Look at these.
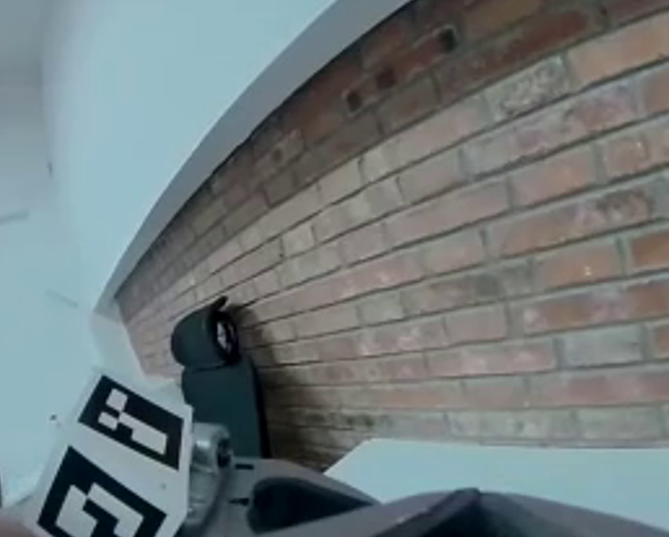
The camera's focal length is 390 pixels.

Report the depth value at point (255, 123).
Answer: About 751 mm.
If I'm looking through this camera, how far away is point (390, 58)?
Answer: About 560 mm.
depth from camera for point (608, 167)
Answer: About 358 mm.
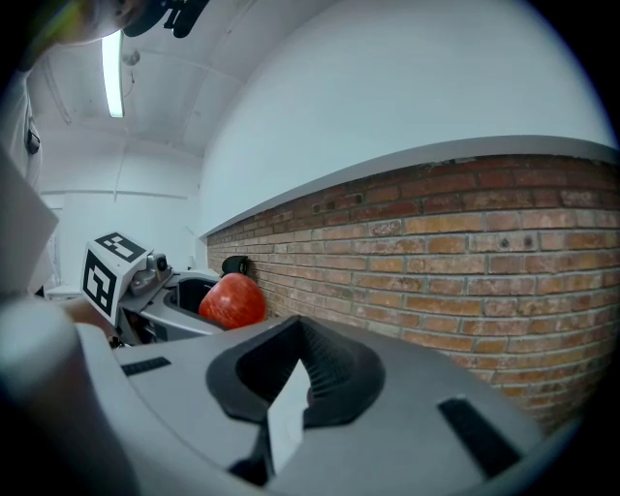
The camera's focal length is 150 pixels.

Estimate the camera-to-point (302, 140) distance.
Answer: About 472 mm.
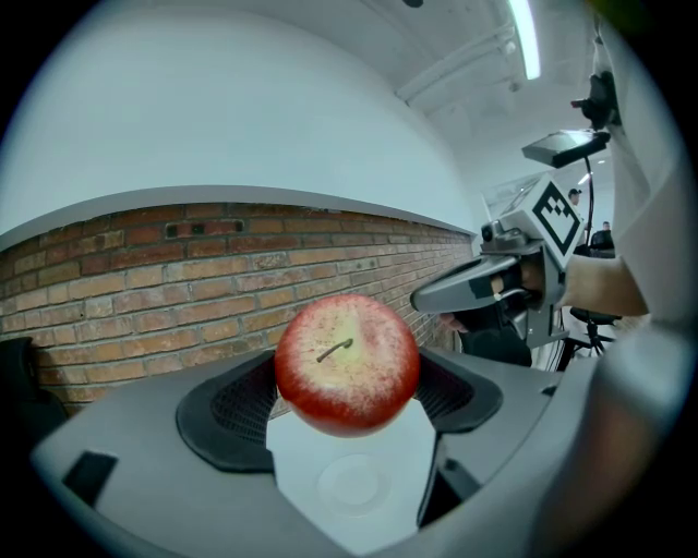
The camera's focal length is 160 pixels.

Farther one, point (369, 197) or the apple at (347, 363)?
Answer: Point (369, 197).
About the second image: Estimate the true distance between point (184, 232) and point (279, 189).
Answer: About 2237 mm.
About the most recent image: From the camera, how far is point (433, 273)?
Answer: About 1160 mm.
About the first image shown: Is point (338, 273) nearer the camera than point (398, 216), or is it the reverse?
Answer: Point (398, 216).
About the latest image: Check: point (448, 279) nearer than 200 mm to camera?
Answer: Yes.
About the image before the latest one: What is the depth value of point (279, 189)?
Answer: About 559 mm.
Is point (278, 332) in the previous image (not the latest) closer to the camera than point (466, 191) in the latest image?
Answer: Yes.
